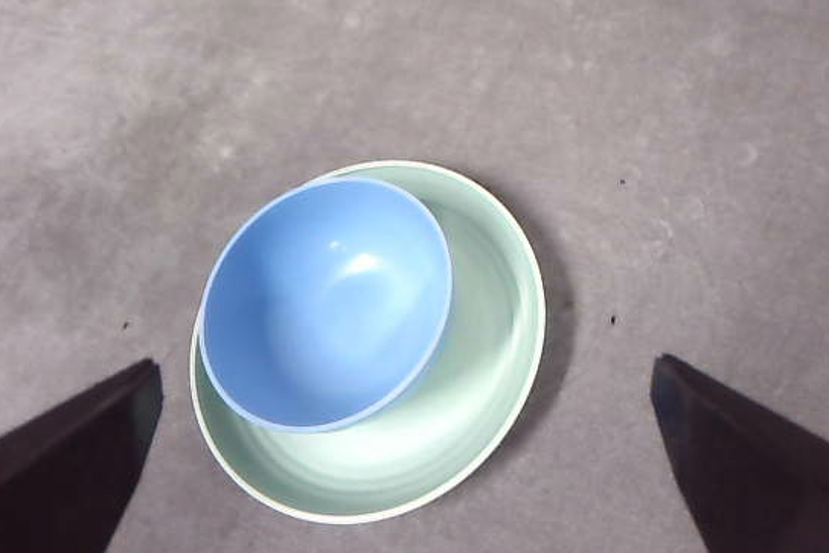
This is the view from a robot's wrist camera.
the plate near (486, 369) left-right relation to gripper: right
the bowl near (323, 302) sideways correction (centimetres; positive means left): +5
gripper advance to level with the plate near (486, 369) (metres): 0.20
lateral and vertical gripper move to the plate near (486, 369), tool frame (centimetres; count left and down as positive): [-4, +13]
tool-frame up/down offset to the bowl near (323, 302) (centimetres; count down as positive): +12
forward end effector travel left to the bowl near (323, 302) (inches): 10
